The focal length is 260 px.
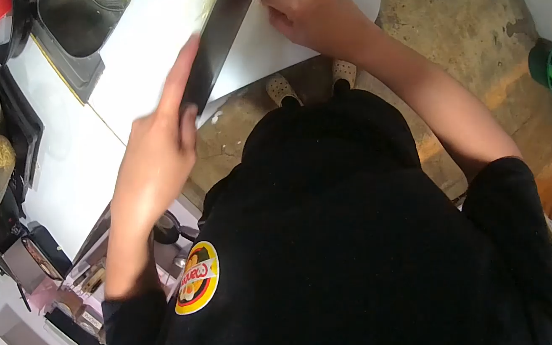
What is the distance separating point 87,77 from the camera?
13.13 inches

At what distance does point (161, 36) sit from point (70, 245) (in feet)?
2.30

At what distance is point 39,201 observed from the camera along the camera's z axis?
517mm

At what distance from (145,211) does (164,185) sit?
0.100ft

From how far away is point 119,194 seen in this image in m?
0.20

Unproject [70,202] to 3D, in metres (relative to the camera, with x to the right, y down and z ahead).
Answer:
(-0.501, 0.072, 0.488)

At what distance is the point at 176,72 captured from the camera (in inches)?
7.48

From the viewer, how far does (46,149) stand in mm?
414

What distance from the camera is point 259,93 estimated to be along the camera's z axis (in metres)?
1.18

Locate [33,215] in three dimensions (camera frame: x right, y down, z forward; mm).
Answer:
(-792, 140, 565)

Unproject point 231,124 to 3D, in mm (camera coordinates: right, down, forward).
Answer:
(-224, -246, 1297)

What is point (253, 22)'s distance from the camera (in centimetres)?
25.1

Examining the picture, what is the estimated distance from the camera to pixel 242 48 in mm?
268

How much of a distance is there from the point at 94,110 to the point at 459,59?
1.41 meters

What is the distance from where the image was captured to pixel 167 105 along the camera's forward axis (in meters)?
0.20

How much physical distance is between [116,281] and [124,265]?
1.44 inches
